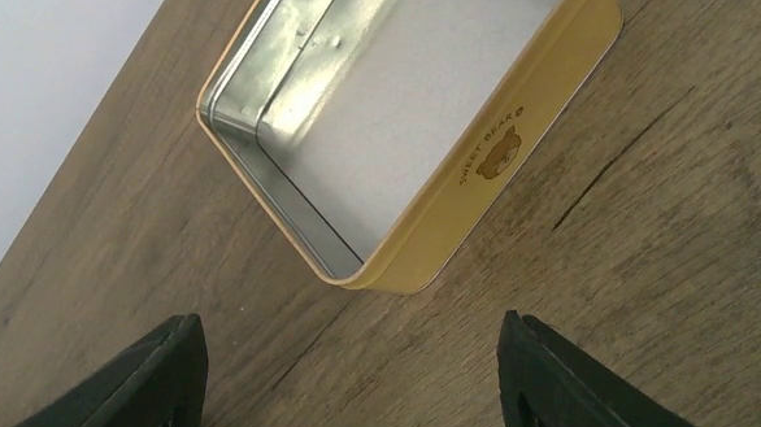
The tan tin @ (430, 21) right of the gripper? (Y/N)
Y.

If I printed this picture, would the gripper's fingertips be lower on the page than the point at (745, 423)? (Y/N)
N.

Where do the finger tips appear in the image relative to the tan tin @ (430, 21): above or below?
Below.

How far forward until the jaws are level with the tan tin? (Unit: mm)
236 millimeters.

